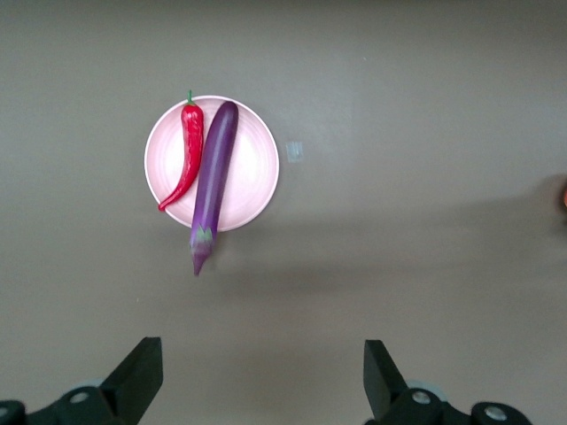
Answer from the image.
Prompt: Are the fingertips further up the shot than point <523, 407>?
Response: yes

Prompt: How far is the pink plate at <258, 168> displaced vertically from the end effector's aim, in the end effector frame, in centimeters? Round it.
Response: up 10 cm

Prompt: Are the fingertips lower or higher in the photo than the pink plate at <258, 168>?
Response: lower

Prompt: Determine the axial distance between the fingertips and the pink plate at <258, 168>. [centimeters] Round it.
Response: 37 cm

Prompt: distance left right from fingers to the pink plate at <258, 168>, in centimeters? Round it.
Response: left 3 cm

